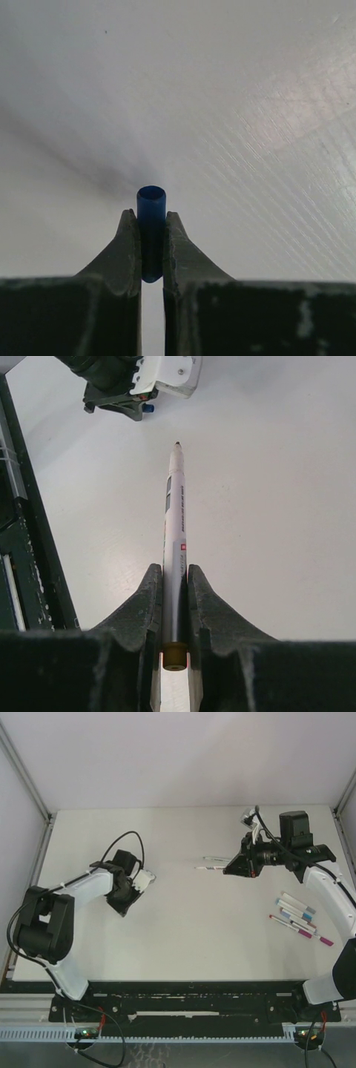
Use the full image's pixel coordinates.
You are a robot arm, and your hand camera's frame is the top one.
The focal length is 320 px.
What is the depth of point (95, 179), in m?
0.15
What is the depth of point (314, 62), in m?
0.11
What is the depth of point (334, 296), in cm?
3.3
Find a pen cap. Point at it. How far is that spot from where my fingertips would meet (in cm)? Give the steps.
Where the fingertips would meet: pixel (155, 217), depth ≈ 14.9 cm
Pen cap: pixel (150, 215), depth ≈ 11.8 cm
Ahead = object depth − fingertip depth = 11.8 − 14.9 = -3.1 cm
Right of the fingertips ≈ -0.1 cm
Down from the fingertips ≈ -0.4 cm
Straight-line distance = √(ahead² + right² + down²) = √((-3.1)² + (-0.1)² + (-0.4)²) = 3.1 cm
